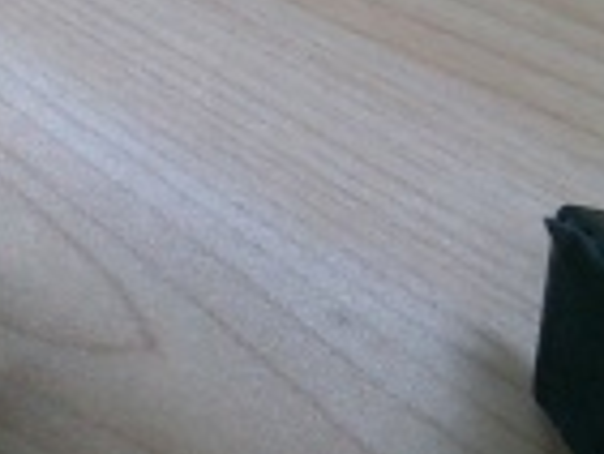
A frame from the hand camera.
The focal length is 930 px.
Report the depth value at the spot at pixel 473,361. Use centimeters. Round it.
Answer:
11
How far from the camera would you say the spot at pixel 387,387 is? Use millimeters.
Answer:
111
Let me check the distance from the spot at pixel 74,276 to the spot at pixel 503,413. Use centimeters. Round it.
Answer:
5
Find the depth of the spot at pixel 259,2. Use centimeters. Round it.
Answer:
14
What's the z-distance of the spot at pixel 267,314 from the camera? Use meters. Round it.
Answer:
0.11
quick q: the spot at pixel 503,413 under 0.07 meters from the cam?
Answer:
no
